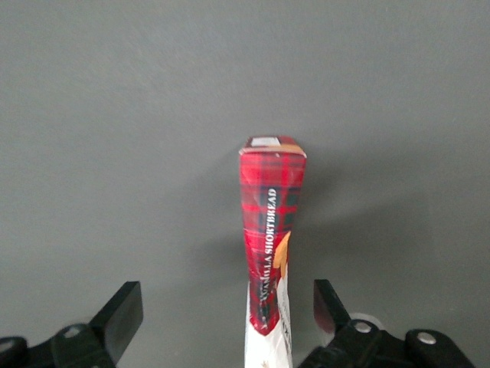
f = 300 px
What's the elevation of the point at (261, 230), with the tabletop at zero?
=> ~114 millimetres.
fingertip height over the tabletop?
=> ~135 millimetres.
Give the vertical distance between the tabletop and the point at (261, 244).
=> ~114 millimetres.
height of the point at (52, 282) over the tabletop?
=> ~0 millimetres.
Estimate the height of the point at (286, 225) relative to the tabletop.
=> ~108 millimetres.
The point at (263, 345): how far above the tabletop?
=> ~112 millimetres.
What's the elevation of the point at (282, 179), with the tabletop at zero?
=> ~111 millimetres.
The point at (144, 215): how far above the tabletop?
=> ~0 millimetres.
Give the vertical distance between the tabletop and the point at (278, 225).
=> ~112 millimetres.
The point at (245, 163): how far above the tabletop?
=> ~106 millimetres.
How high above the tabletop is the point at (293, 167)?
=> ~108 millimetres.
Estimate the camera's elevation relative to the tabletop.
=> ~282 millimetres.
